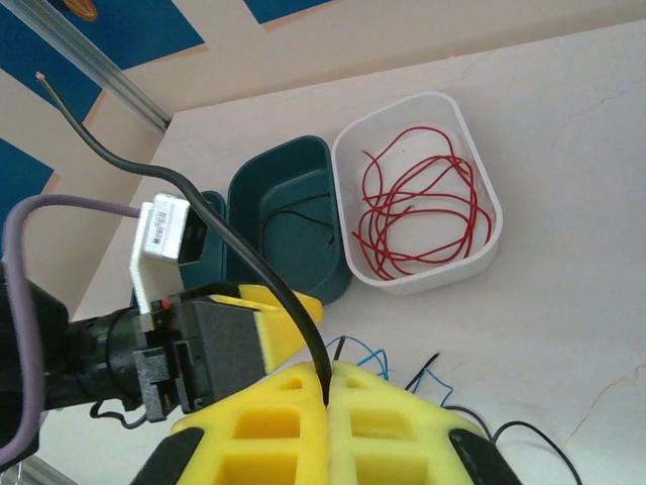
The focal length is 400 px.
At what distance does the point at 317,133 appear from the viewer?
0.645m

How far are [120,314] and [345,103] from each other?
19.82 inches

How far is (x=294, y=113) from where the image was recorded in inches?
27.47

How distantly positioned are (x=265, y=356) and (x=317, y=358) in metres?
0.135

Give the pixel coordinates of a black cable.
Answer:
(263, 270)

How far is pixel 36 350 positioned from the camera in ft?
0.686

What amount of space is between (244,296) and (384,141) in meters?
0.347

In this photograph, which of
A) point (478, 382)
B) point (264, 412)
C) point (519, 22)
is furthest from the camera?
point (519, 22)

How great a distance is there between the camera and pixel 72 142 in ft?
2.570

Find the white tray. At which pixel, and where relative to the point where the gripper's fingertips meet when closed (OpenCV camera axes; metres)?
[429,282], offset (0.108, 0.007, 0.308)

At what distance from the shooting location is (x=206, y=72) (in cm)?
76.7

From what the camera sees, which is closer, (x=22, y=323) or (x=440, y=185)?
(x=22, y=323)

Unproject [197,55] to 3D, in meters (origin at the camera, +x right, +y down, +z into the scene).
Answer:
(-0.230, -0.348, 0.732)

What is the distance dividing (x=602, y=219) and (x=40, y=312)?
0.473m

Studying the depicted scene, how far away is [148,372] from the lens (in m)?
0.215

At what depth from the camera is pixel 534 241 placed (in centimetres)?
41.1

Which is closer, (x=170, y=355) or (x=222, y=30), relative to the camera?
(x=170, y=355)

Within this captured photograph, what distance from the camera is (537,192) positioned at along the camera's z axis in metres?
0.433

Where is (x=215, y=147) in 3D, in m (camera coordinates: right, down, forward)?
(-0.204, -0.185, 0.766)
